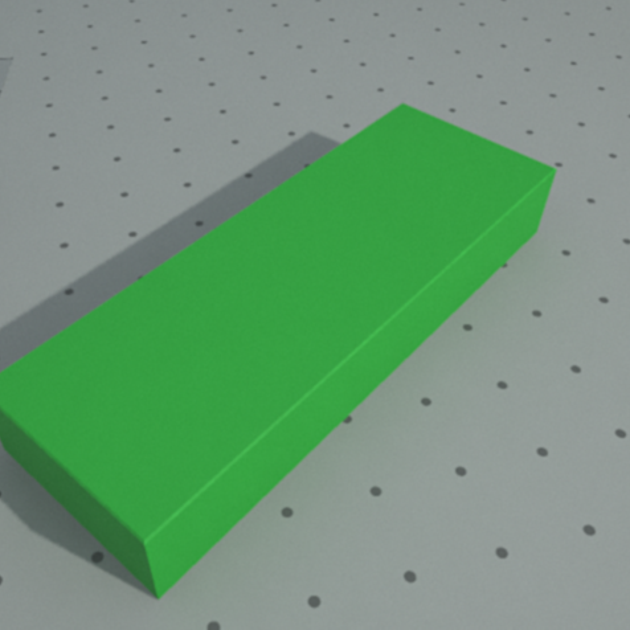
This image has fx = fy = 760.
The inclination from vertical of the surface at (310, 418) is 0 degrees.
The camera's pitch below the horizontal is 46 degrees.
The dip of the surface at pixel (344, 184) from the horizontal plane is 0 degrees.
